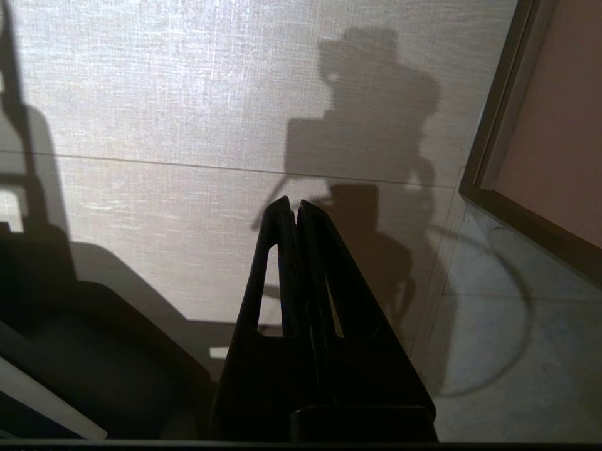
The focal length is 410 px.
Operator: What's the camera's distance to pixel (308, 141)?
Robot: 416 millimetres.
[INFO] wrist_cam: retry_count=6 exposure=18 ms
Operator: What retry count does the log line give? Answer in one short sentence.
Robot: The log line gives a retry count of 6.
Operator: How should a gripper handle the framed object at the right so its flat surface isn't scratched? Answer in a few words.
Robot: Hold it by the frame.
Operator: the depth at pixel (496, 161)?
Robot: 396 millimetres.
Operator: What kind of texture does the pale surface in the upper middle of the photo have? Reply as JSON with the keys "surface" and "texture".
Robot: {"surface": "pale surface", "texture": "fine streaky, woven-looking grain"}
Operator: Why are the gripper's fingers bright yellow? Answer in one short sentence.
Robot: The gripper's fingers are not yellow; they look black.
